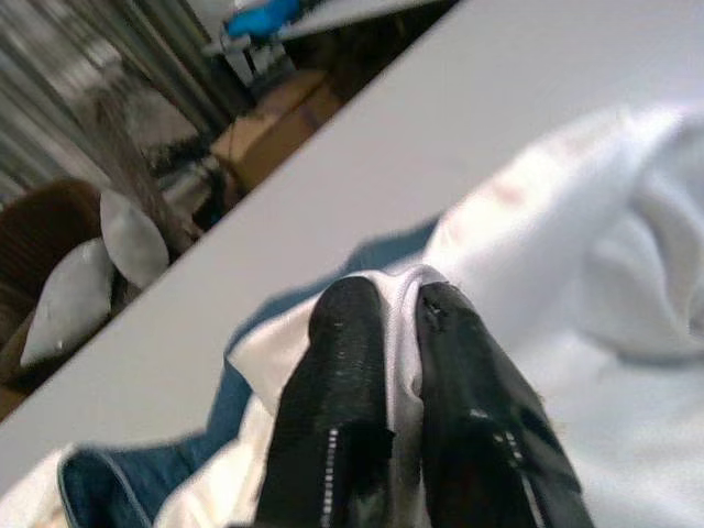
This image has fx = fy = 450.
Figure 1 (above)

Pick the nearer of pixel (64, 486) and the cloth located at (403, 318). the cloth located at (403, 318)
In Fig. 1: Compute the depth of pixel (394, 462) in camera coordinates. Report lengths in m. roughly 0.065 m
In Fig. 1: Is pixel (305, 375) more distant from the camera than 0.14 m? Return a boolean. false
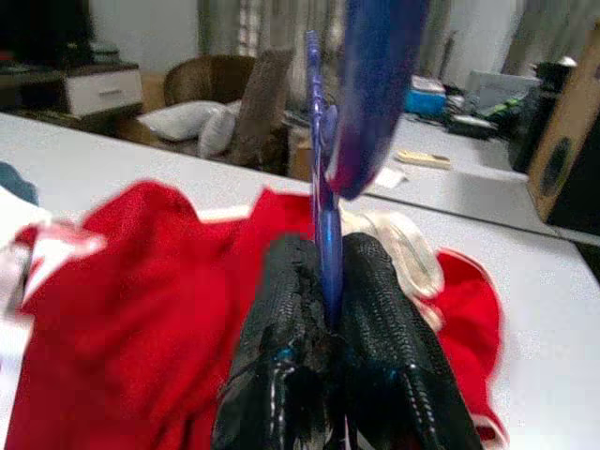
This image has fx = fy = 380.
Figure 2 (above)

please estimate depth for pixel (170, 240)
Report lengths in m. roughly 0.284 m
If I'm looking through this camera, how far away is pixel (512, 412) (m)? roughly 0.317 m
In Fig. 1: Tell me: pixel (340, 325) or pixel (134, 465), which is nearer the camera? pixel (340, 325)
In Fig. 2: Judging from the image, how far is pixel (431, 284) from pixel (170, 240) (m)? roughly 0.199 m
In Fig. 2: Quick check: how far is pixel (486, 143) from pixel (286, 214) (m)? roughly 0.954 m
